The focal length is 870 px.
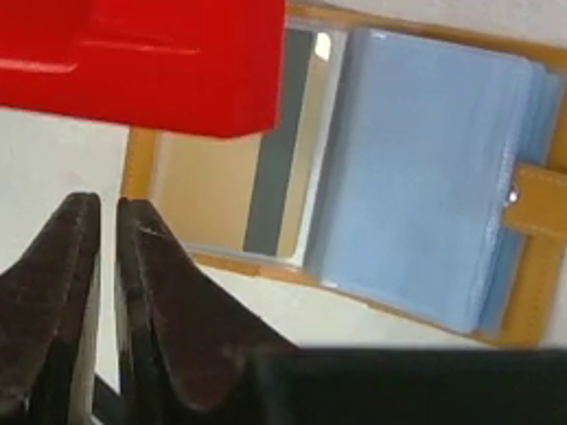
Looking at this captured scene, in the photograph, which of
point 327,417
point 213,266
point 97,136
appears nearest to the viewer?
point 327,417

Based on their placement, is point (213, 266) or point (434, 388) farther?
point (213, 266)

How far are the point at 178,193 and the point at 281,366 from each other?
0.294 m

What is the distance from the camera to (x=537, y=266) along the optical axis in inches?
12.12

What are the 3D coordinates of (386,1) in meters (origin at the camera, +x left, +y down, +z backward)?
(-0.037, -0.076, -0.316)

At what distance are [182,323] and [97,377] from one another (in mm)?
307

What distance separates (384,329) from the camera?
33.7 centimetres

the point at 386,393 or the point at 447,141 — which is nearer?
the point at 386,393

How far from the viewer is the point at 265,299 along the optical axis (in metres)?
0.350

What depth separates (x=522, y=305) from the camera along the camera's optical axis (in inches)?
12.29

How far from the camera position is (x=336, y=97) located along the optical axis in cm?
32.0

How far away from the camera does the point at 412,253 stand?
1.027 feet

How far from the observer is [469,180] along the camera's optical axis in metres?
0.301

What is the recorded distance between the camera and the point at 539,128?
294mm

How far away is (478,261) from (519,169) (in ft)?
0.110

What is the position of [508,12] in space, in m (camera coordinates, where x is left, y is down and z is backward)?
(-0.075, -0.068, -0.304)

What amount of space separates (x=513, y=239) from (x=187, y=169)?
115mm

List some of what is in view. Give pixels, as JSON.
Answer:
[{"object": "grey band", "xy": [279, 180]}]
